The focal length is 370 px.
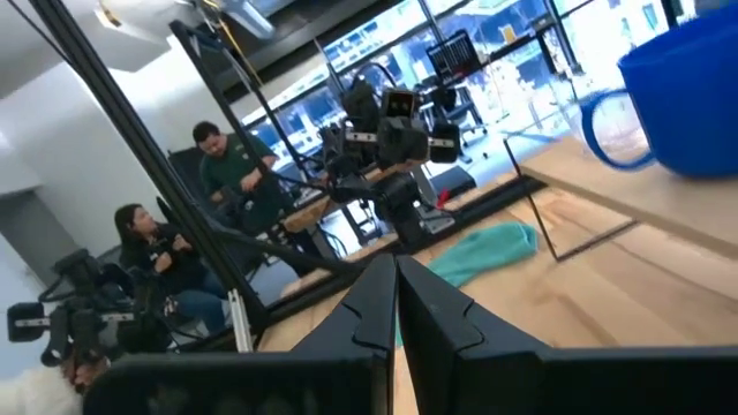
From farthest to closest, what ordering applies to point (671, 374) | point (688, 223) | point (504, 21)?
point (504, 21), point (688, 223), point (671, 374)

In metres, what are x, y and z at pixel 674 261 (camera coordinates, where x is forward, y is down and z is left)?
(0.393, 0.058, -0.324)

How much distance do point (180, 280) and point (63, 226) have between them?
1.815m

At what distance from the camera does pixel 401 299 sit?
0.304ft

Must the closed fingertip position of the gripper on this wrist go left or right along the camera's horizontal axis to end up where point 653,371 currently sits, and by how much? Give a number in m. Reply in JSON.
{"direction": "right", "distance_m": 0.017}

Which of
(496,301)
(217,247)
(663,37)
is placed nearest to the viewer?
(663,37)

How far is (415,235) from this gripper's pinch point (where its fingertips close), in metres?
0.642

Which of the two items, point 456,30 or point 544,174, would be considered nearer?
point 544,174

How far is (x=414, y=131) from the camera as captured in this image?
53.6 cm

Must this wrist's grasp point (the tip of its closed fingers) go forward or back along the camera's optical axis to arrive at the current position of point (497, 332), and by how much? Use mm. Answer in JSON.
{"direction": "back", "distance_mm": 45}

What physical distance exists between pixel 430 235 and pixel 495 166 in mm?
3000

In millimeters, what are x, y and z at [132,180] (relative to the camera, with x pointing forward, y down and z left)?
(3420, -237, 2150)

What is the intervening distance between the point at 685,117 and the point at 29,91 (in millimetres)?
4505

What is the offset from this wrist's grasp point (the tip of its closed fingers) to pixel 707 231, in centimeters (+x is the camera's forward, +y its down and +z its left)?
(9.6, -0.5, -17.7)

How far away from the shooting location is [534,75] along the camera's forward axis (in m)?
4.073

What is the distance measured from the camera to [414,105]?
22.49 inches

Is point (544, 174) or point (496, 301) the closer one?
point (544, 174)

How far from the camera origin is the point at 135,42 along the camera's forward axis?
3400mm

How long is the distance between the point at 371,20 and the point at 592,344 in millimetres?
4370

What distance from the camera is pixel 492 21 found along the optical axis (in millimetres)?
4006

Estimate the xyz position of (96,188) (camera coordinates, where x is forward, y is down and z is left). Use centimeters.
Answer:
(343.8, -16.4, 249.6)

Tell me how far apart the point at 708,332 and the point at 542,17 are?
452.1 centimetres

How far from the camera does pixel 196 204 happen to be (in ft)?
2.374

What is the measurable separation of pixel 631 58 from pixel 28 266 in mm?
4364

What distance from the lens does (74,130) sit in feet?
10.997

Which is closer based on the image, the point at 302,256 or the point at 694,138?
the point at 694,138

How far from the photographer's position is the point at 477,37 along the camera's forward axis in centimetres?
405.1
